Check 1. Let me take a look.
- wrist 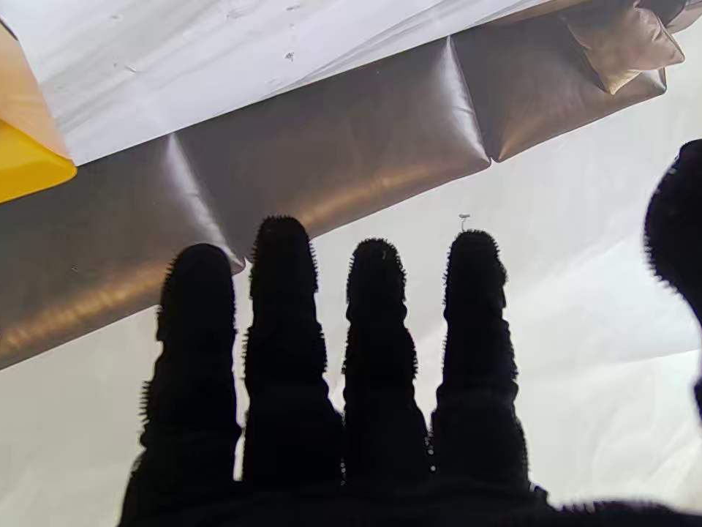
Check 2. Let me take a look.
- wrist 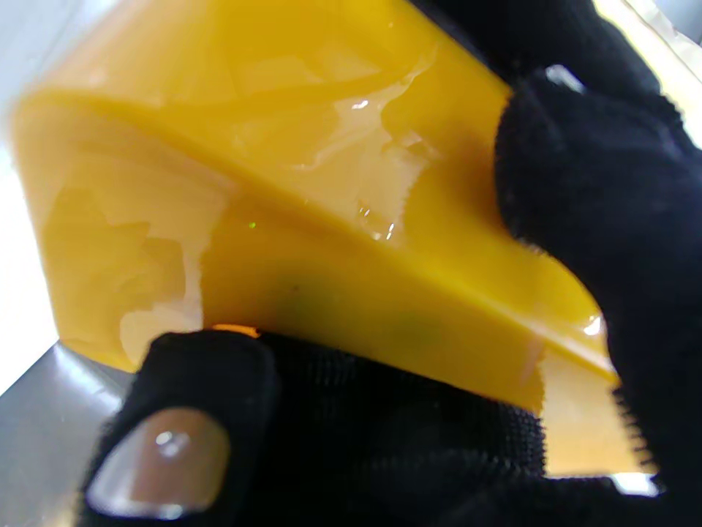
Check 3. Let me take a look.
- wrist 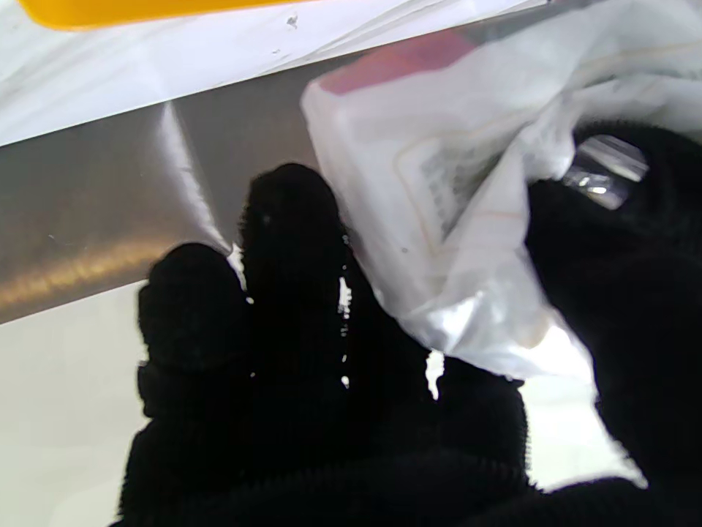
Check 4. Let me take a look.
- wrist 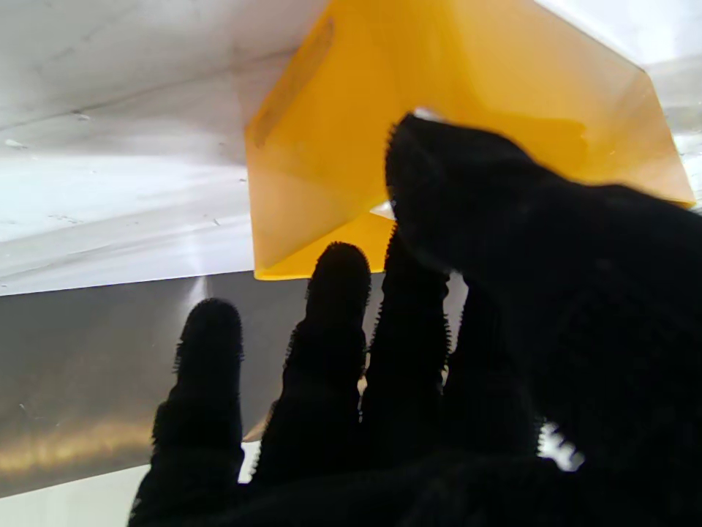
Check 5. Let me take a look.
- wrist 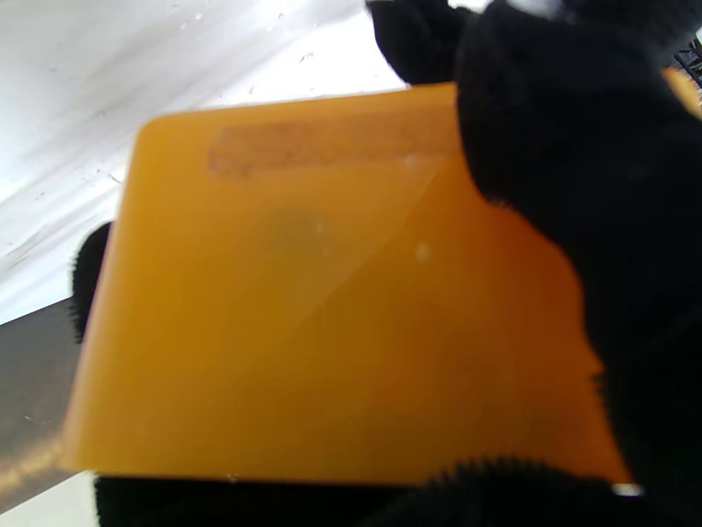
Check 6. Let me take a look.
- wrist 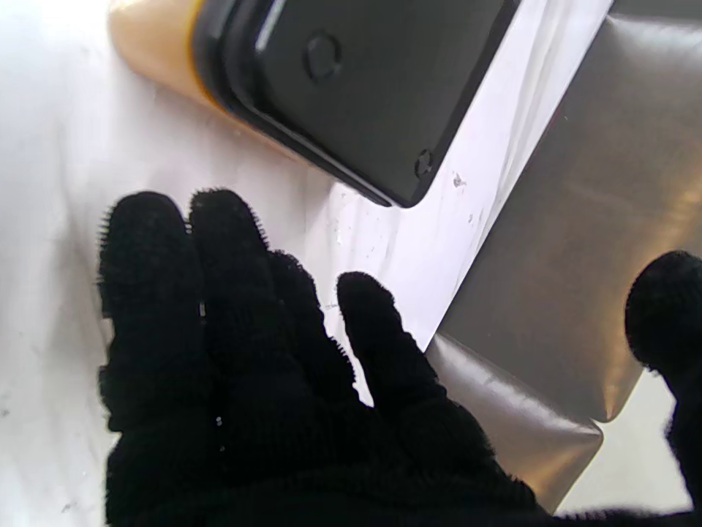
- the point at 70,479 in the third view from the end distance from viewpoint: 35.9cm.
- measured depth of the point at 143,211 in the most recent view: 9.5cm.
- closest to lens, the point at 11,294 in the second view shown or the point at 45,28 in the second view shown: The point at 45,28 in the second view shown.
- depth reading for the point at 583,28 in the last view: 39.1cm.
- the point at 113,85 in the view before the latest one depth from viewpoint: 24.2cm.
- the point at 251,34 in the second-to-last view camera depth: 25.9cm.
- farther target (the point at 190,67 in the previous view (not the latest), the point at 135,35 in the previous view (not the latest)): The point at 190,67 in the previous view (not the latest).
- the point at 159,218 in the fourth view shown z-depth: 24.6cm.
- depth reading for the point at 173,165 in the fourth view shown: 18.2cm.
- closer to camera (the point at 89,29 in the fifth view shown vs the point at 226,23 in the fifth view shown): The point at 89,29 in the fifth view shown.
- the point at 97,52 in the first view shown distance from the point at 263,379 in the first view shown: 26.0cm.
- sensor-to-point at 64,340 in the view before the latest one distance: 43.9cm.
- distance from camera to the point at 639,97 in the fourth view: 14.7cm.
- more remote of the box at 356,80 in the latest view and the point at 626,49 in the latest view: The point at 626,49 in the latest view.
